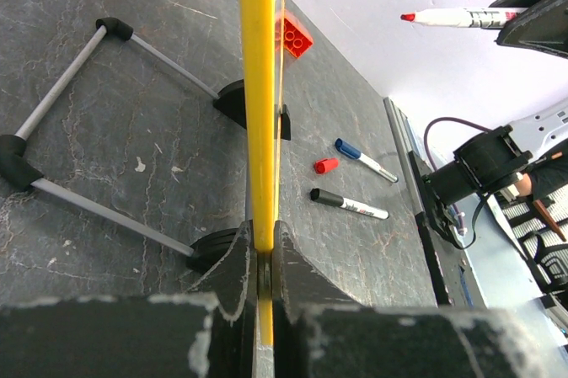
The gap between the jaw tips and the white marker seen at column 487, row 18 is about 16.5 cm.
